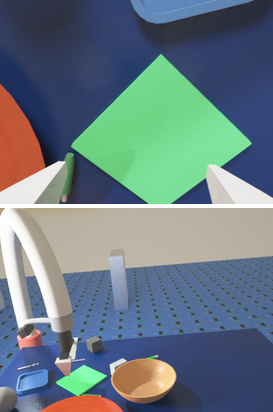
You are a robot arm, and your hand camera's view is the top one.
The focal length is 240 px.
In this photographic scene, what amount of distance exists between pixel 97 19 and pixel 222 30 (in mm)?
88

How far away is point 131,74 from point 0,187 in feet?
0.524

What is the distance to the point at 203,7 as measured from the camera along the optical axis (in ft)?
0.497

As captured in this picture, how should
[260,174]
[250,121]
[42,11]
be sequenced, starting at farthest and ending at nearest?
[260,174] > [250,121] > [42,11]

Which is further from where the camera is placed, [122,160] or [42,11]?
[122,160]

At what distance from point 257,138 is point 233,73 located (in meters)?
0.064

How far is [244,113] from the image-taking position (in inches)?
7.59

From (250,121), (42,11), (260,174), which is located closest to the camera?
(42,11)

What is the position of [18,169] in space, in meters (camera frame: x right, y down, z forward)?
(-0.100, 0.057, 0.202)

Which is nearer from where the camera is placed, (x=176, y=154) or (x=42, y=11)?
(x=42, y=11)

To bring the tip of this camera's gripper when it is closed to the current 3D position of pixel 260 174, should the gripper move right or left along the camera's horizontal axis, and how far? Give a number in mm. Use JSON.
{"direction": "right", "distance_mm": 112}

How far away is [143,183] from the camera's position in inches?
8.46

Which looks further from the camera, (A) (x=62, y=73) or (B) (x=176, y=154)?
(B) (x=176, y=154)

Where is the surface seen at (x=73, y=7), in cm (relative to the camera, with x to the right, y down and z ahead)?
(-4.3, -6.5, 16.3)

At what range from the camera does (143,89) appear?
0.590 ft

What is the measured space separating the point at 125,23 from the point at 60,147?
11.9 centimetres

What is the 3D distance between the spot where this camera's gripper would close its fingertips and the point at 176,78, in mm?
73

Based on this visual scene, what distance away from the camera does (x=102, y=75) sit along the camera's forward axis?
18.2cm

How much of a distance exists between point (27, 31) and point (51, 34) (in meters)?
0.017

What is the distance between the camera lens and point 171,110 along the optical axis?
0.610 ft

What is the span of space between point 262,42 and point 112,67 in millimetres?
109

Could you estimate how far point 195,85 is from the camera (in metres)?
0.184

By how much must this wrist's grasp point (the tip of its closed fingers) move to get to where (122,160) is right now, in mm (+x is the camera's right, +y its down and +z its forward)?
(-12, 11, 65)

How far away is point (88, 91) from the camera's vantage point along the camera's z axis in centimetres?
18.7

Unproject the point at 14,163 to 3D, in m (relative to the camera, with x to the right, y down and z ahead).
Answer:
(-0.103, 0.052, 0.201)

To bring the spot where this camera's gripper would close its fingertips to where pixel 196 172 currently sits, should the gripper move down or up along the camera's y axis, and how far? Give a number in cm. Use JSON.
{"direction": "down", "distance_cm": 2.2}

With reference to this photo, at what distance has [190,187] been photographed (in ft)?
0.708
